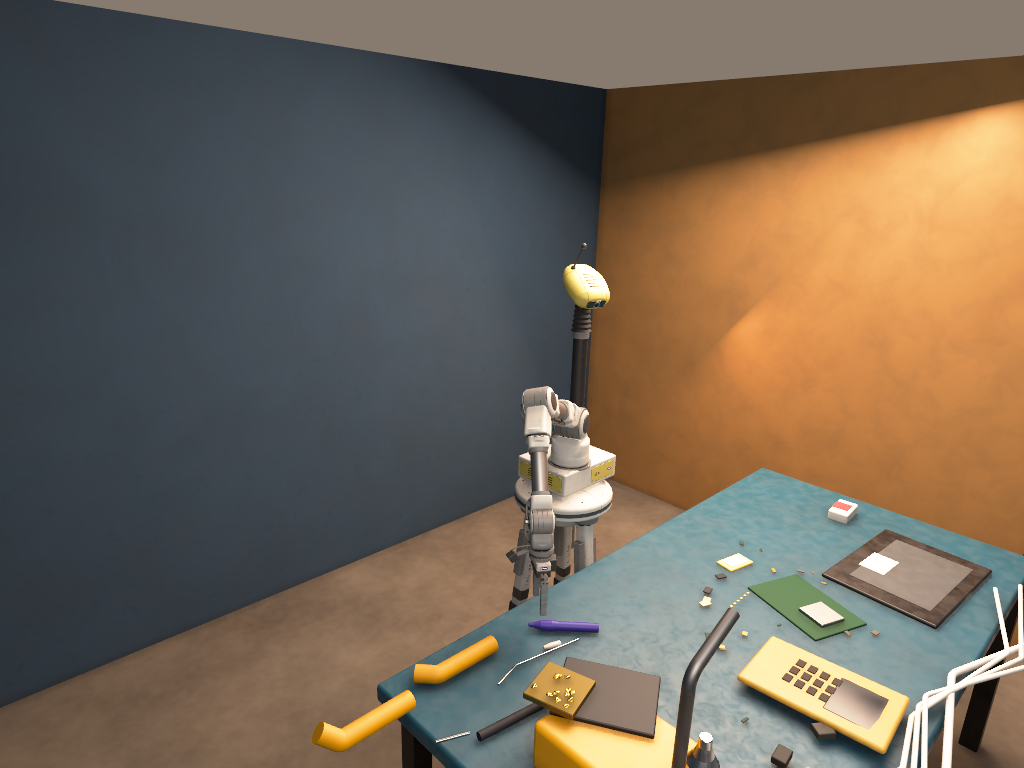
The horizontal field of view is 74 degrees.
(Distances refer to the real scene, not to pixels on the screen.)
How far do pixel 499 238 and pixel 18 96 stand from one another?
216.7cm

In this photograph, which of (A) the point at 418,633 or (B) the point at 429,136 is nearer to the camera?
(A) the point at 418,633

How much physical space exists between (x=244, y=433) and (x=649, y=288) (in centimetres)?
241.5

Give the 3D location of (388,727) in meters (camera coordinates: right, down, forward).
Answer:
(-0.455, 1.267, 2.502)

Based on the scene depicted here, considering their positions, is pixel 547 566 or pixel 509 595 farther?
pixel 509 595

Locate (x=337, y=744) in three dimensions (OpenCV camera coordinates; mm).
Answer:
(-364, 752, 1415)

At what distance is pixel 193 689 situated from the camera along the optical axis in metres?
2.657

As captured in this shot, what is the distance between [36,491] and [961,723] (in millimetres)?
3563

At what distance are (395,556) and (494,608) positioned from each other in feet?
2.255

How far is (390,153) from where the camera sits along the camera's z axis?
123.23 inches

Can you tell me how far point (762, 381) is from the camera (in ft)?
12.007

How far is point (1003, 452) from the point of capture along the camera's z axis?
114.85 inches

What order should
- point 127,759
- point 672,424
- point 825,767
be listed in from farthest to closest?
point 672,424, point 127,759, point 825,767

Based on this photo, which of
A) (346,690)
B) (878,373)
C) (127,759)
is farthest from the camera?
(878,373)

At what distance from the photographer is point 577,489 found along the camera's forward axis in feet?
7.439

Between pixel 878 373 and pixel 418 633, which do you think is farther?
pixel 878 373

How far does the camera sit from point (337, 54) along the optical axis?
284.8 cm

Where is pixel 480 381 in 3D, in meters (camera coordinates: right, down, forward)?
(-0.180, -0.014, 3.872)

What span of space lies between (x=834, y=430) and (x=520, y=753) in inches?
101.75

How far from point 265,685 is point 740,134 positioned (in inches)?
133.03

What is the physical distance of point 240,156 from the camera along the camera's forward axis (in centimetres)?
267.4

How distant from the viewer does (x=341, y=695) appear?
264.8cm

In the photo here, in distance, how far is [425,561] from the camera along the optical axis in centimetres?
356.8
